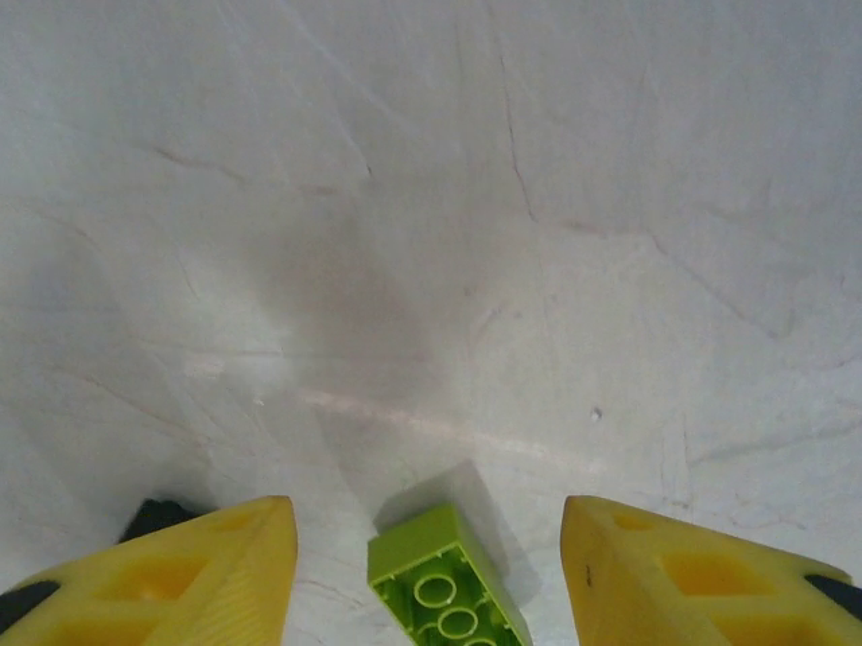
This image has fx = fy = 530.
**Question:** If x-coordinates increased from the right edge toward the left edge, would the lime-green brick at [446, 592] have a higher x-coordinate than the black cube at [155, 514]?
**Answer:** No.

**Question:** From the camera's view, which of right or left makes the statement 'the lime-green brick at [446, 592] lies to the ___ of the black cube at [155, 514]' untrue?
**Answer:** Left.

